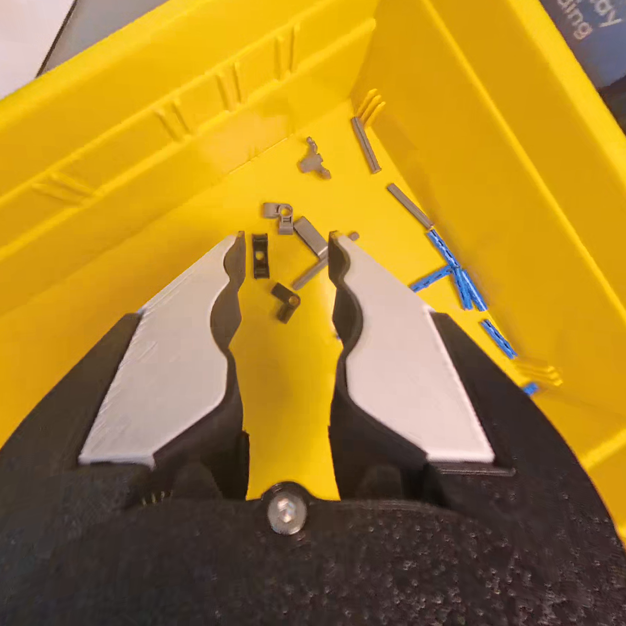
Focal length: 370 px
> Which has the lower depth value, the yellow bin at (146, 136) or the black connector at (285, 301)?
The yellow bin, by the look of it.
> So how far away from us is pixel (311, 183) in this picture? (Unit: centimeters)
Approximately 18.9cm.
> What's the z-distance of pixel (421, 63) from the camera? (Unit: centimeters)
Roughly 13.3cm.
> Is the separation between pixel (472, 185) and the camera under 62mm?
no
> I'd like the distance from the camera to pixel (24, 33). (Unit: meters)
Roughly 0.167m from the viewpoint.
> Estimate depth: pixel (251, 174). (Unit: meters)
Depth: 0.186m.
